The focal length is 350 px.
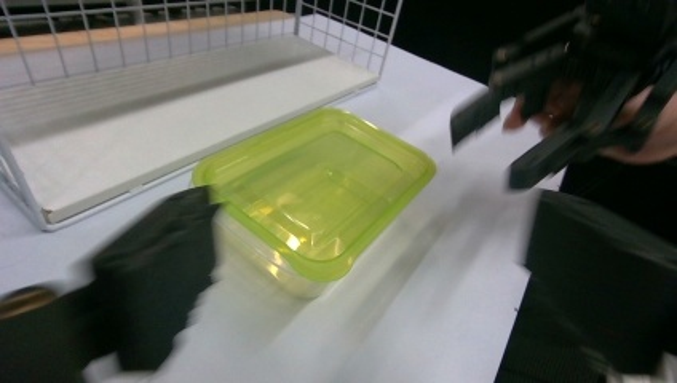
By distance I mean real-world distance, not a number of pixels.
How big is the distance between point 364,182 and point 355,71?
220mm

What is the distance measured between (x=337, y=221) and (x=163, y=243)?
20.3 centimetres

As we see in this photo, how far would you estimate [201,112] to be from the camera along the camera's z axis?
316mm

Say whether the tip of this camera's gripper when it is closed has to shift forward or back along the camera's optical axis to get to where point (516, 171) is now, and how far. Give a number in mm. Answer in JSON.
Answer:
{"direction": "forward", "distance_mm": 64}

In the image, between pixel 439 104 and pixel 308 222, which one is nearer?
pixel 308 222

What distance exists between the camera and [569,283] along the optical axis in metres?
0.075

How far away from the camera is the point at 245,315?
7.74 inches

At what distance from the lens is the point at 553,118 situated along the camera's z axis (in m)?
0.246

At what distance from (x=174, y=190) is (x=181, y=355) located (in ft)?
0.408

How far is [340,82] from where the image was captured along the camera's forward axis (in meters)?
0.427

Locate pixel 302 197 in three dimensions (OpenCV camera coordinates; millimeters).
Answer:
(-29, 4, 276)

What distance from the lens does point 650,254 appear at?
0.201ft

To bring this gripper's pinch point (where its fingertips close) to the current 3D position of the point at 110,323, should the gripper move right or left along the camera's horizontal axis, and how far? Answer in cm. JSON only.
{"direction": "left", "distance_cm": 4.8}

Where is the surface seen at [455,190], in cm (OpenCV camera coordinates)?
(11.1, -0.1, 32.8)

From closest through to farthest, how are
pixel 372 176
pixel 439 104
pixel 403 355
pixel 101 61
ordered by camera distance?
pixel 403 355
pixel 372 176
pixel 101 61
pixel 439 104

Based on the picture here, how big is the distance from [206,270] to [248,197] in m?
0.193

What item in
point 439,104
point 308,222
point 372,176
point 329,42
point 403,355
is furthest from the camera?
point 329,42

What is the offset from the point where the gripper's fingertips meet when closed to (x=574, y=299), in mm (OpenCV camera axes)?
(41, 16, -39)

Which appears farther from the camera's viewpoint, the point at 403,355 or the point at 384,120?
the point at 384,120

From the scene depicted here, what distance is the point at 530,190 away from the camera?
354 millimetres

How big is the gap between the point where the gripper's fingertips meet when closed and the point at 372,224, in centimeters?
11.8

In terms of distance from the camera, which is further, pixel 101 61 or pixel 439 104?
pixel 439 104

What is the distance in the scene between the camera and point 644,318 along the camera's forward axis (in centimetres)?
6.2

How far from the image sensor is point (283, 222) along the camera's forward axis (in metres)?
0.253

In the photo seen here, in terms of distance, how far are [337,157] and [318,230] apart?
0.094 metres

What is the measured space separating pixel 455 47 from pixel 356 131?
56.0cm

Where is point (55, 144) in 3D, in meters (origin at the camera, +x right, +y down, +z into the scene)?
(-0.204, -0.034, 0.247)
